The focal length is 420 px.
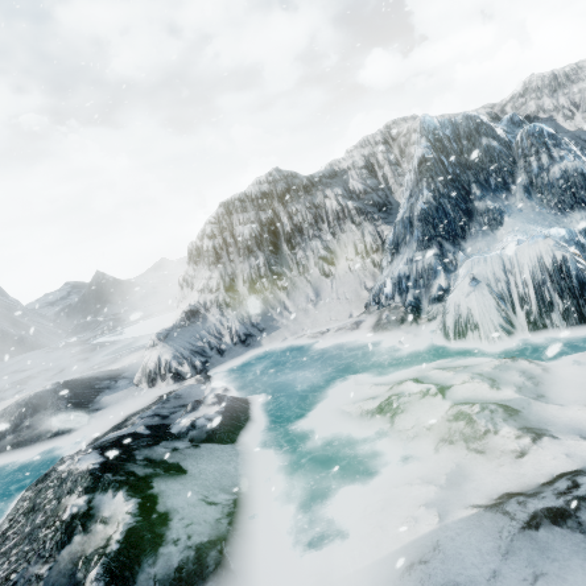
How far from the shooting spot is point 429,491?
4377 millimetres

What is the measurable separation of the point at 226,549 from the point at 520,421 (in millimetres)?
3651

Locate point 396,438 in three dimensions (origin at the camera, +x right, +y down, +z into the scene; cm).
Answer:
(141, 199, 561)

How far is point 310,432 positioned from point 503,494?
10.7 ft

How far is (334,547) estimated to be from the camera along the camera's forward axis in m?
4.16

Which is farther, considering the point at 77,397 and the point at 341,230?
the point at 341,230

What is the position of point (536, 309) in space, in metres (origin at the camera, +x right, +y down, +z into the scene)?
(4.49, 0.32, 7.70)

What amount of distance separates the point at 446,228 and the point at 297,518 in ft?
30.7

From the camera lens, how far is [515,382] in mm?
5891

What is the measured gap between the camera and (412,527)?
397 centimetres

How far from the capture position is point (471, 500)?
4.06 m

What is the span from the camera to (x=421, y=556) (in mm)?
3594

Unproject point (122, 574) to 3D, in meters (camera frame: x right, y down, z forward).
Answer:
(-1.69, 2.80, 4.06)

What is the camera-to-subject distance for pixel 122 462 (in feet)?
18.7

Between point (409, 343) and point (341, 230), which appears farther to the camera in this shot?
point (341, 230)

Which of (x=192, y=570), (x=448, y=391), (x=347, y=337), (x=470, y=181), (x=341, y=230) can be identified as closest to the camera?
(x=192, y=570)

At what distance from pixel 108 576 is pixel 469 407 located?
447cm

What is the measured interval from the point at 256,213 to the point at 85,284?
2305 inches

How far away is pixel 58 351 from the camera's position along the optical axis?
70.6 feet

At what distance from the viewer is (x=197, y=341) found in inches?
488

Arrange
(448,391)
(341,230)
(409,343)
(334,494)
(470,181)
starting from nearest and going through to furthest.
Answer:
(334,494) < (448,391) < (409,343) < (470,181) < (341,230)

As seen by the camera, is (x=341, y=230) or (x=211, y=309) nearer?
(x=211, y=309)

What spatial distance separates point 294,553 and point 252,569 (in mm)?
461
